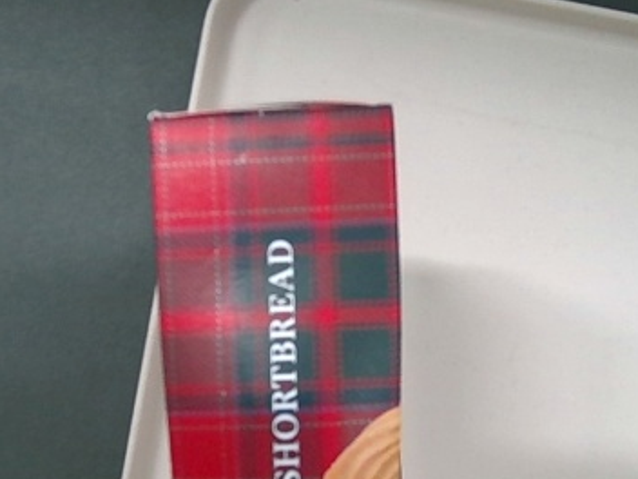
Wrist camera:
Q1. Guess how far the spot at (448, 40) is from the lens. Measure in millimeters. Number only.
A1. 298

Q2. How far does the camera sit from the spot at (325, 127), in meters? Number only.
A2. 0.120

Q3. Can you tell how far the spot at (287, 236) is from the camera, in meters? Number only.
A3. 0.121

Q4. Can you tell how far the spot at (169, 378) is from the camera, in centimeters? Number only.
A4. 12.2

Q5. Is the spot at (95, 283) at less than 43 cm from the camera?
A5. Yes

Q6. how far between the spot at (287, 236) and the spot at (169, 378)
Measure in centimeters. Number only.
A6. 3.2

